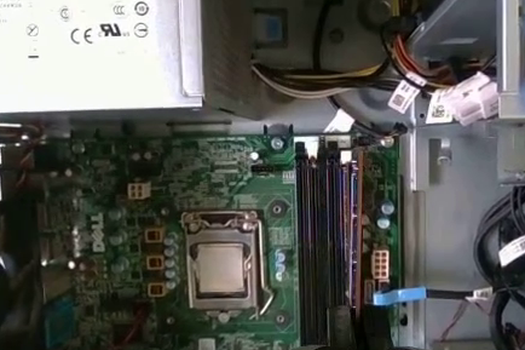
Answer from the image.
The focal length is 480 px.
1. With the gripper opened to 10 centimeters, will the CPU socket fit between the fingers?
yes
2. camera to the CPU socket distance pls
31.7 centimeters.
